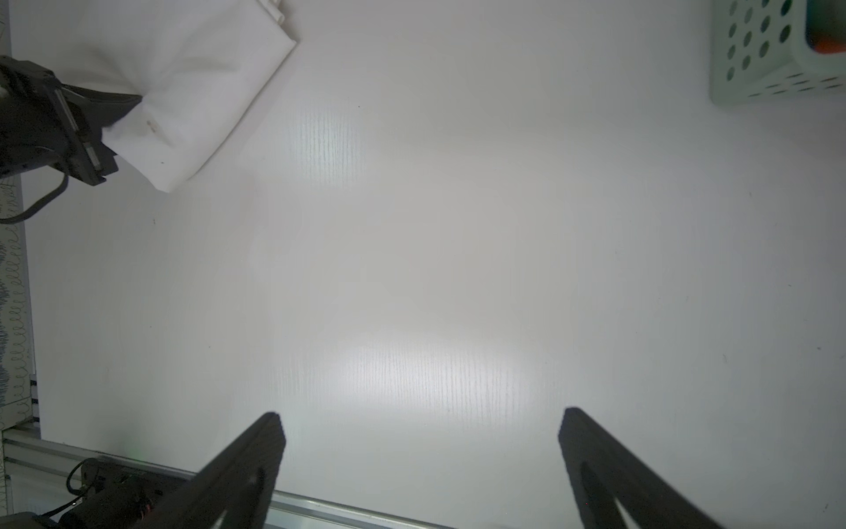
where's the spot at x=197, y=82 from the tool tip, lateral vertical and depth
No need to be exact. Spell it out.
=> Left: twenty-seven centimetres, up: eleven centimetres, forward: thirty-four centimetres
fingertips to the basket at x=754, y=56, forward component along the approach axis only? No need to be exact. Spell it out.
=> Eighteen centimetres
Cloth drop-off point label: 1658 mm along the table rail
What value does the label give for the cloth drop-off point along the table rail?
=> 1658 mm
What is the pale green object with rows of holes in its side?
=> It is a plastic basket.
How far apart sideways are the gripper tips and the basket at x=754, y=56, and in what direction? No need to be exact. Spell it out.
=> Right: twenty-three centimetres
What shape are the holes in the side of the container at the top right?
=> The holes are rounded ovals.
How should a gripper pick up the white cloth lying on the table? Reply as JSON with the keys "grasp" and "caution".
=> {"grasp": "pinch a corner or edge of the fabric", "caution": "lift slowly so the cloth does not slip or snag"}
